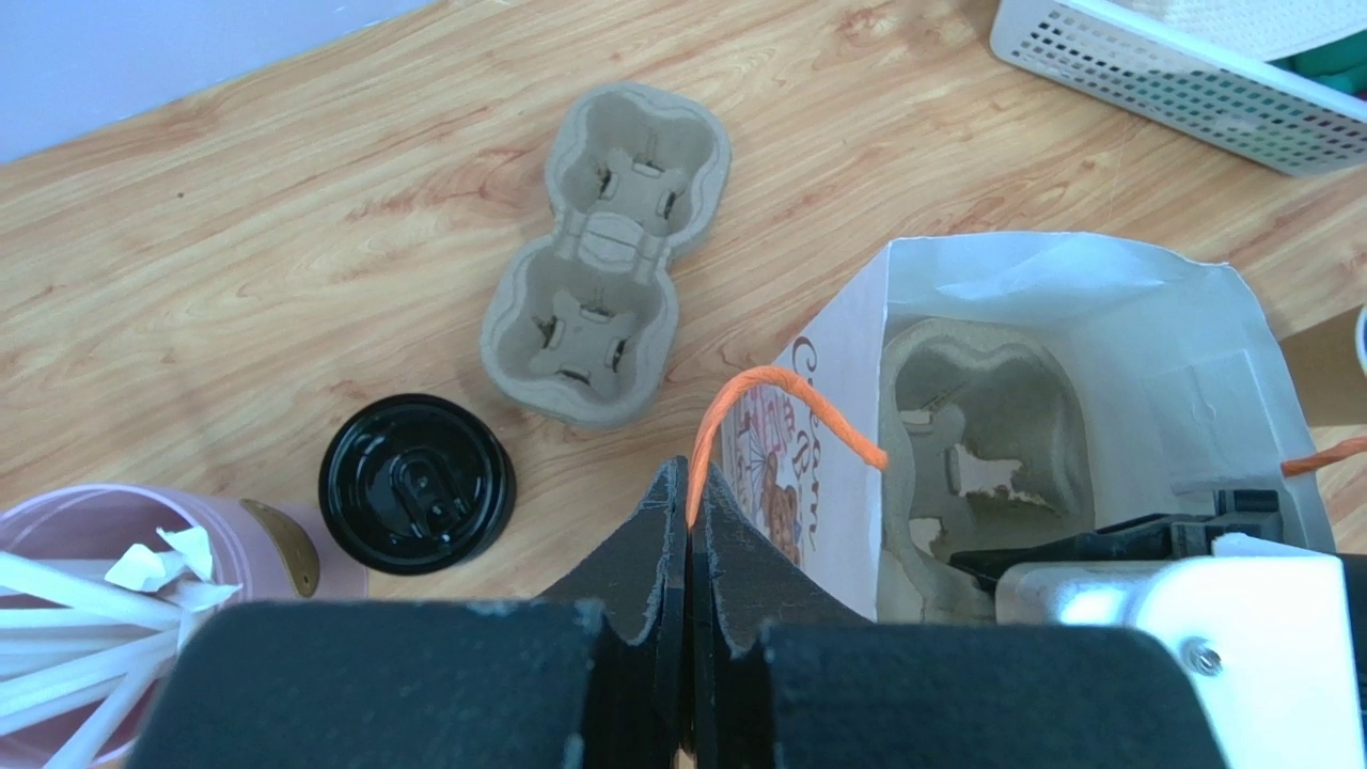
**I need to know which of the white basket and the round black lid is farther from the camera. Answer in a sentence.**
In this photo, of the white basket and the round black lid, the more distant one is the white basket.

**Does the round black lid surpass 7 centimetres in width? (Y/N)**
Y

